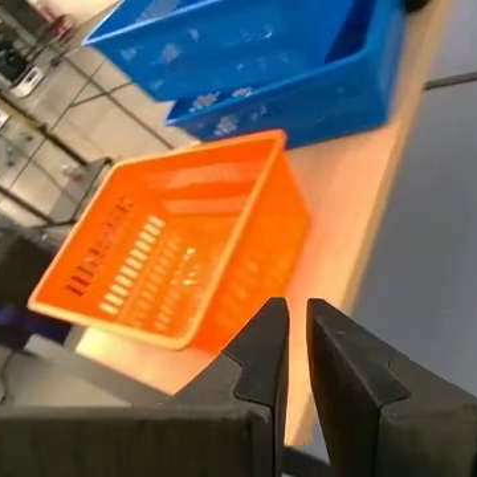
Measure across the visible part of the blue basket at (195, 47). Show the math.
Real size ~ 13.7 cm
Opposite edges: (100, 50), (329, 50)
Size in pixels = 329 - 100 = 229 px
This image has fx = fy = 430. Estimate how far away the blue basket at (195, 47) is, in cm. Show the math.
Depth = focal length * real size / size in pixels = 430 * 13.7 / 229 = 25.7 cm
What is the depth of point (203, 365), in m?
0.24
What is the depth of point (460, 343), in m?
0.31
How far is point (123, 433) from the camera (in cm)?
3.4
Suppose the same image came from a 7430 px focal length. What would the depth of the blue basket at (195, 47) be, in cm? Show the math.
Depth = focal length * real size / size in pixels = 7430 * 13.7 / 229 = 444.5 cm
